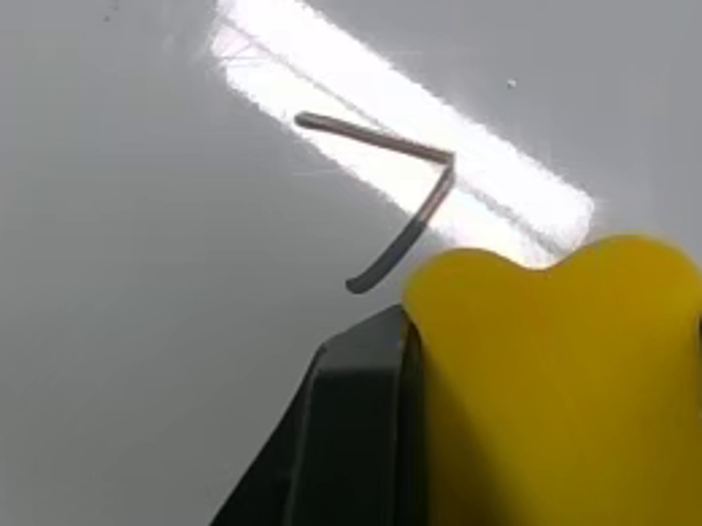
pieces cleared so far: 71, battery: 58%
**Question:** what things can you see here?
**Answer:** a bent dark strip, a yellow part, a black part, a shiny grey surface

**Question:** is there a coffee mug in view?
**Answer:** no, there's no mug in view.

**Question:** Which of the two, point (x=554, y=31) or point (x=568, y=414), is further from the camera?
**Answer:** point (x=554, y=31)

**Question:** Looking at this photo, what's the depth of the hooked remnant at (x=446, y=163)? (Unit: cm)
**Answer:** roughly 13.0 centimetres

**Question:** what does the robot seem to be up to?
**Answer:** it looks like it's moving in on a small bent piece lying on a grey surface, maybe to pick it up.

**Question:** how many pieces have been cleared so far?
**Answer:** 71 pieces

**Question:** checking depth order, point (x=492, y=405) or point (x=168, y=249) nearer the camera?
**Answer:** point (x=492, y=405)

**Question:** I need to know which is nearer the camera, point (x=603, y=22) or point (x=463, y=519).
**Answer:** point (x=463, y=519)

